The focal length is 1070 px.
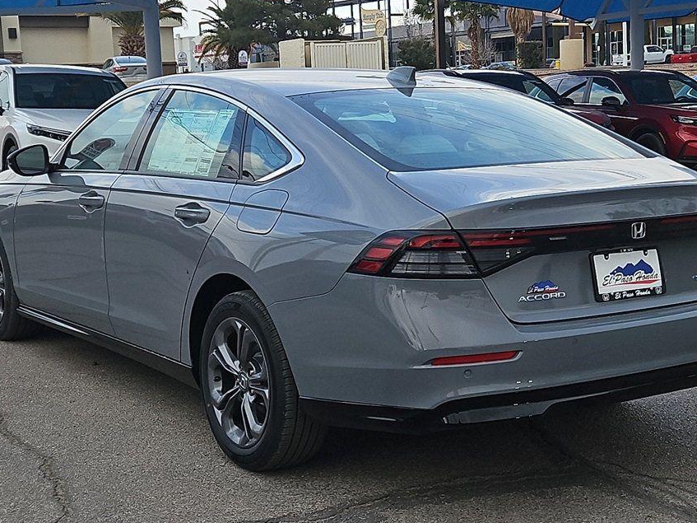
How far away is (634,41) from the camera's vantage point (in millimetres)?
23375

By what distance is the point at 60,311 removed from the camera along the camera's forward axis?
18.5 ft

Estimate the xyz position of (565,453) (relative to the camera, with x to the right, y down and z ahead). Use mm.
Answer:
(882, 779, 4336)

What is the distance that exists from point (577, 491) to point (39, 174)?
3432 mm

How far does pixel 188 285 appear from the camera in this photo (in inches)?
175

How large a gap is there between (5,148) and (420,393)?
11.3 meters

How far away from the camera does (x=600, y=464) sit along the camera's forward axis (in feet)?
13.8

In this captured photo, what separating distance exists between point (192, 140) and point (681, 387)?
7.64 feet

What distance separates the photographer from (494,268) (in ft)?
11.7

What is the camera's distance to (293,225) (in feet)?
13.0

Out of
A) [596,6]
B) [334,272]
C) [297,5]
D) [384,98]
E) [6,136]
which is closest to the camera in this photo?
[334,272]

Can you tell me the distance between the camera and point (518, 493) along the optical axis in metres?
3.92

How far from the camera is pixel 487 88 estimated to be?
5.19 metres

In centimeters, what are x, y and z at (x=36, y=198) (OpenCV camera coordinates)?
(-168, -34, 578)

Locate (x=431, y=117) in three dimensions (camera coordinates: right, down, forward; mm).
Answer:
(351, -608, 4518)

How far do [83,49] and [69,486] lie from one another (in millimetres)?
58815

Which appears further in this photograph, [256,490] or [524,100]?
[524,100]

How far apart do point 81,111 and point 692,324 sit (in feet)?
36.1

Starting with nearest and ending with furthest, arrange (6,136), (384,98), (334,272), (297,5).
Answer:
(334,272) → (384,98) → (6,136) → (297,5)

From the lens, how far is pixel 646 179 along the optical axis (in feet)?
12.9

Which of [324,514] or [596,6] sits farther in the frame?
[596,6]

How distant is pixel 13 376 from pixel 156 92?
1769mm

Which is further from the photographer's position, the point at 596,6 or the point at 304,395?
the point at 596,6
